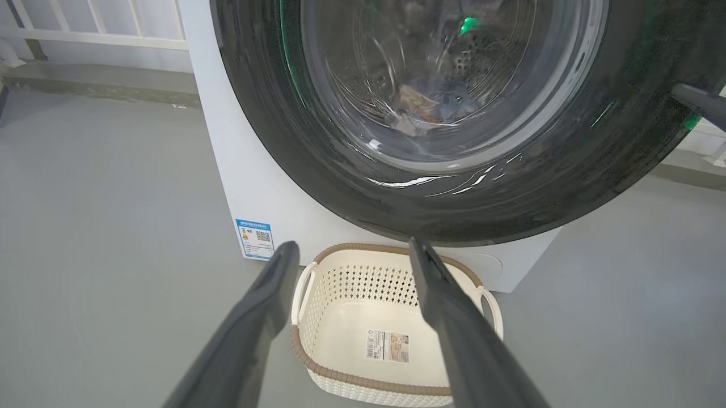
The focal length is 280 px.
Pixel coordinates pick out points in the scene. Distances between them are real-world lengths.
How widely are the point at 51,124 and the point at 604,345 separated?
1.776 m

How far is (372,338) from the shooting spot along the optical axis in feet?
1.657

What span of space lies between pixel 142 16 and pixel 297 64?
108.6cm

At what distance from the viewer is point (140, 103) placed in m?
1.140

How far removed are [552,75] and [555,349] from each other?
50.3cm

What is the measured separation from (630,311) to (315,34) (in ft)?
2.776

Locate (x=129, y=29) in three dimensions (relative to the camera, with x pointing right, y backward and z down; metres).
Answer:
(-0.878, -1.010, -0.635)

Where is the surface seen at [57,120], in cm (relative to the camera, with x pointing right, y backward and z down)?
(-114.4, -99.2, -28.8)

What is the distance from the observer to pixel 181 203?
737 mm

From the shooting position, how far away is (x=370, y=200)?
419 mm

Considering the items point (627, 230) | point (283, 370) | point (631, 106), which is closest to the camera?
point (631, 106)

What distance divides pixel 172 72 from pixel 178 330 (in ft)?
3.729

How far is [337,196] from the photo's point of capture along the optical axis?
16.54 inches

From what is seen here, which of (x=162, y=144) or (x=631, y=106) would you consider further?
(x=162, y=144)

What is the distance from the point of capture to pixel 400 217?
1.386ft

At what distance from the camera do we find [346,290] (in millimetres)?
551

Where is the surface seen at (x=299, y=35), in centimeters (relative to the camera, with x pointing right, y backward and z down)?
(-7.1, -31.9, -18.7)

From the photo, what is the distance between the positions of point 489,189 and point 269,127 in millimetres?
311

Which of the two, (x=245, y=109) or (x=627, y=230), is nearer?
(x=245, y=109)

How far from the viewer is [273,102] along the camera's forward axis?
347 mm

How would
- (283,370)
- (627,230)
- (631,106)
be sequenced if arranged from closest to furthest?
(631,106) < (283,370) < (627,230)

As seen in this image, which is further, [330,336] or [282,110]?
[330,336]

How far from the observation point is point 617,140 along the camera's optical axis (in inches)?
12.04
